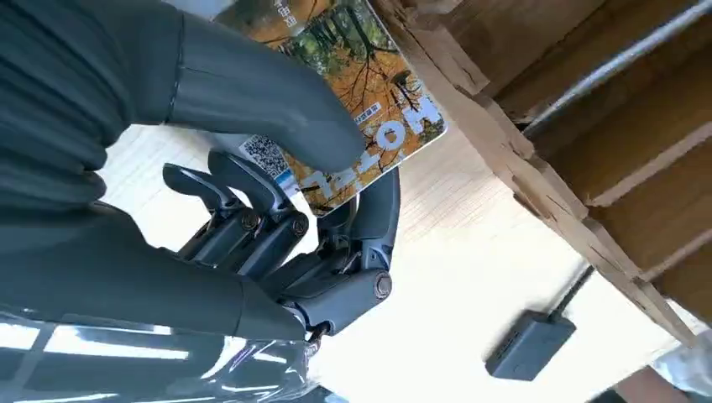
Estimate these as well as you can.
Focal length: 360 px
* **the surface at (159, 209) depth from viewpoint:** 7.8 inches.
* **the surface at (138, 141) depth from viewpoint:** 7.0 inches.
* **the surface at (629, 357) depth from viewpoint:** 15.7 inches.
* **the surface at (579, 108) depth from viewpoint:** 6.1 inches.
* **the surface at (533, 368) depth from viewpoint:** 12.8 inches.
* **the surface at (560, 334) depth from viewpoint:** 12.2 inches.
